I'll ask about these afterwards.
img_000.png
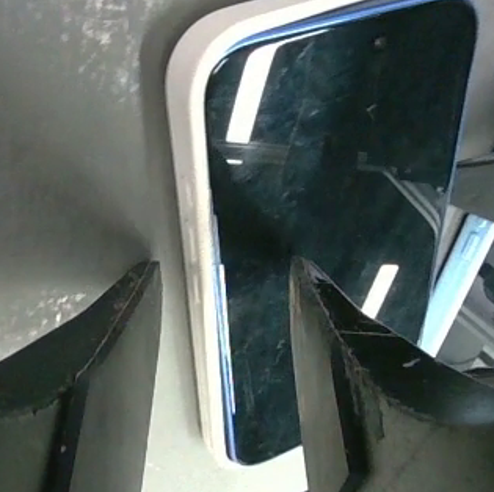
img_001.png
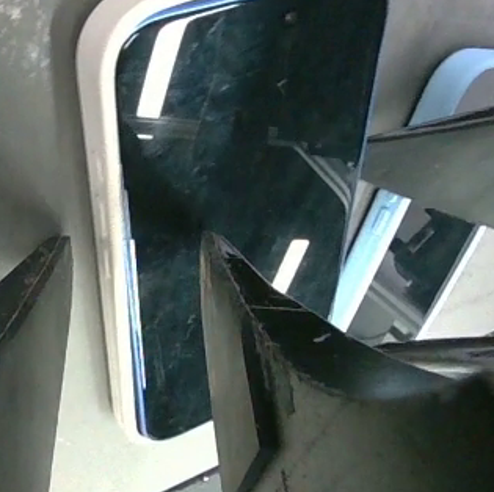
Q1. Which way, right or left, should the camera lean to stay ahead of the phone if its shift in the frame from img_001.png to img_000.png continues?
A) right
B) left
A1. A

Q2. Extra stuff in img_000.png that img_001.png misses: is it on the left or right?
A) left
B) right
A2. A

